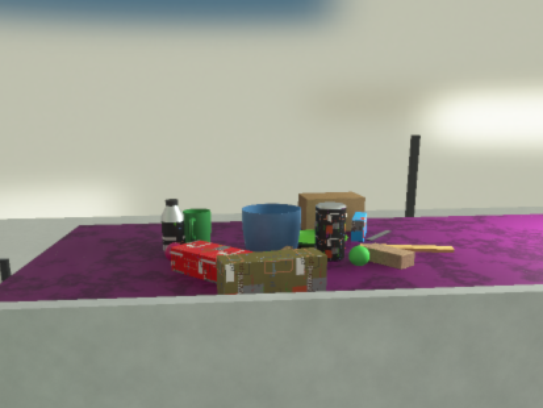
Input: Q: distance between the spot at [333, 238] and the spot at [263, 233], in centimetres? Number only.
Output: 15.0
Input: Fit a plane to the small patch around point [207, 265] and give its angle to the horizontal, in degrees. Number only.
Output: 90
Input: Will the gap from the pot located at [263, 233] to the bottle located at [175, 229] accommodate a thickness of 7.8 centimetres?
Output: yes
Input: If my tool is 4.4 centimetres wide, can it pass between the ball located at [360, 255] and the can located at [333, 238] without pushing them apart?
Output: no
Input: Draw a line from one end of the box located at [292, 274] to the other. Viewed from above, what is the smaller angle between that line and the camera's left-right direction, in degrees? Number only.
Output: 18
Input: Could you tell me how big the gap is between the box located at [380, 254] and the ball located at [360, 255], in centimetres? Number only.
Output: 2.2
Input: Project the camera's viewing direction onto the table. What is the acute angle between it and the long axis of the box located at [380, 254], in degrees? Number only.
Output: 41
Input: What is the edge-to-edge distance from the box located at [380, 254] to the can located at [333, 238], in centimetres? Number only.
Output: 3.7
